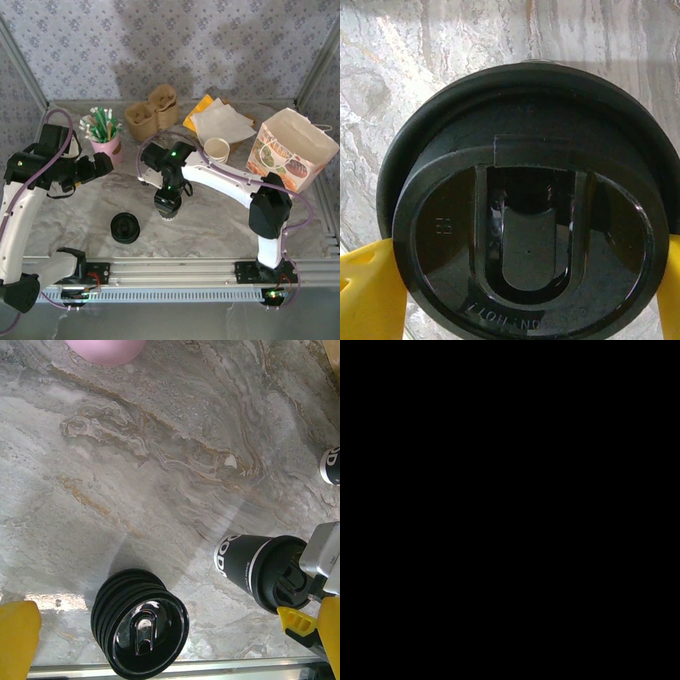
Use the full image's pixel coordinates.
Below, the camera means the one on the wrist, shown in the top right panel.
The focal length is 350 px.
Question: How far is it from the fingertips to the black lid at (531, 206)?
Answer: 2.1 cm

